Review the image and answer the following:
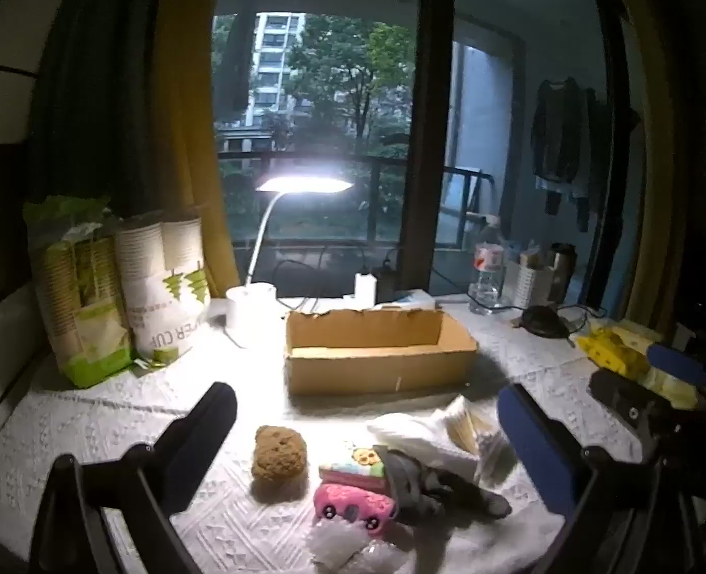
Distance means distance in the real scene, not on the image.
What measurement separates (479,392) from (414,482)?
0.22 meters

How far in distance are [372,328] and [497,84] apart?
254.7 centimetres

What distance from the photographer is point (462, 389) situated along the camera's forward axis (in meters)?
0.42

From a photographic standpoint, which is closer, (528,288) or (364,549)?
(364,549)

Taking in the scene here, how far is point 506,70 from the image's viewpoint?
1838mm

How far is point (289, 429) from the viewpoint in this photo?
0.975 feet

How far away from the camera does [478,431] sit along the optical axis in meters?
0.30

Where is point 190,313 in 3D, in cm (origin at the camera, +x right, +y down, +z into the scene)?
(-24.6, 3.8, 42.8)

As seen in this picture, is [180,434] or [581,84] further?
[581,84]

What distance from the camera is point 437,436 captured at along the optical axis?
0.863 feet

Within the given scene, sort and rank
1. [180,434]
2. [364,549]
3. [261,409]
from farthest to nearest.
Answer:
1. [261,409]
2. [364,549]
3. [180,434]

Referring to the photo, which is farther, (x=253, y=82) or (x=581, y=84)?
(x=581, y=84)

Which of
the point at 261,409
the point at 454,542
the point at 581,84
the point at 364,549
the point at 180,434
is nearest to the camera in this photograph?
the point at 180,434

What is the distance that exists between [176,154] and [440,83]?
591 millimetres

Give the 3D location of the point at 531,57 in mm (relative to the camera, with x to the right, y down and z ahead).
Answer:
(1277, -1710, 1560)

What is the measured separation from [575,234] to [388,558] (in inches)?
79.18

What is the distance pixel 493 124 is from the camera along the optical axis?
2156mm

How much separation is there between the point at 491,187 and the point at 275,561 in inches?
104.73

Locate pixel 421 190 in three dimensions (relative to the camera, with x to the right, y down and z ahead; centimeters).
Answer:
(16.0, -22.7, 70.0)

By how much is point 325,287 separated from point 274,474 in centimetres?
54.8

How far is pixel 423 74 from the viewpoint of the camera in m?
0.61

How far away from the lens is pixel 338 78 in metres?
0.62

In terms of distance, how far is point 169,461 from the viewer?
6.5 cm
